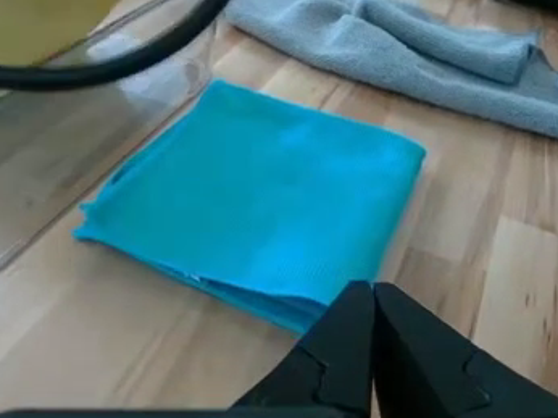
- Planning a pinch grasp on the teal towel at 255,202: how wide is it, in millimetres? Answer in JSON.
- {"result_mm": 139}
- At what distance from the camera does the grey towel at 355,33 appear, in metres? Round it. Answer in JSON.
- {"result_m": 0.40}
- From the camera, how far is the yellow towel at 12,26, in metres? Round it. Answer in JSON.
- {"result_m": 0.26}
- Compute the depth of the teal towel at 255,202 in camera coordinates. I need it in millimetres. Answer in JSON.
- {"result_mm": 268}
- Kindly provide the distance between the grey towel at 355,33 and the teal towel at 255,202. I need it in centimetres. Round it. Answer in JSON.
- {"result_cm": 19}
